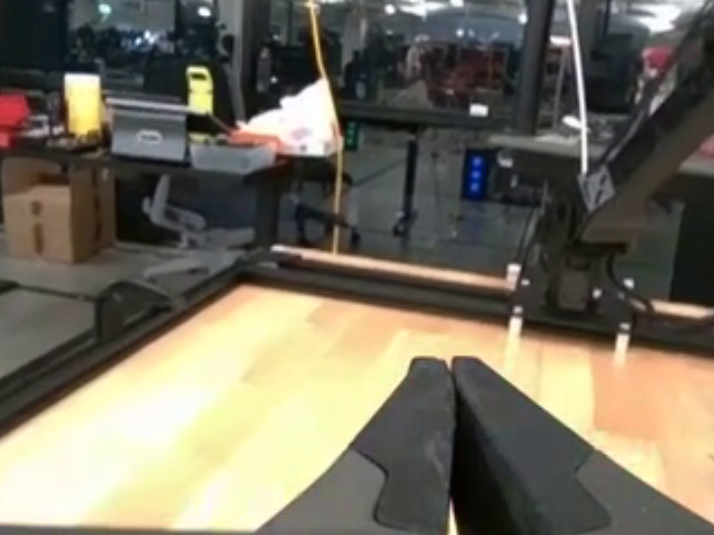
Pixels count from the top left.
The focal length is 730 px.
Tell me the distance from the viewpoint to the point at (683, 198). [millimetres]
1127 millimetres.
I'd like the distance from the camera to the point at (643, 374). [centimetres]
It's about 66.6 centimetres away.
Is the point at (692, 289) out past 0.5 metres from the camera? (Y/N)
Y
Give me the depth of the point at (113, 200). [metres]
It's 3.474 metres away.
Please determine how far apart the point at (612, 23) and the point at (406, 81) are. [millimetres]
Estimated: 956 millimetres.
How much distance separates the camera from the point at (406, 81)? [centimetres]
It's roughly 344.8 centimetres from the lens.
